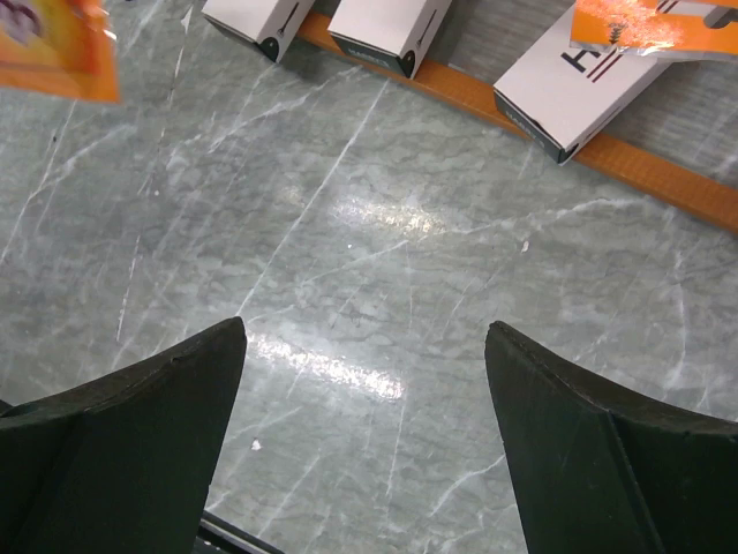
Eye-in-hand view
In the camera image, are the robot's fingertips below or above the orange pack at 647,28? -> below
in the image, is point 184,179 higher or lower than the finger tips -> higher
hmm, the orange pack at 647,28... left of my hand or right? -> right
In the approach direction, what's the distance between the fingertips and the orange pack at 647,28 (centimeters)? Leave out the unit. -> 5
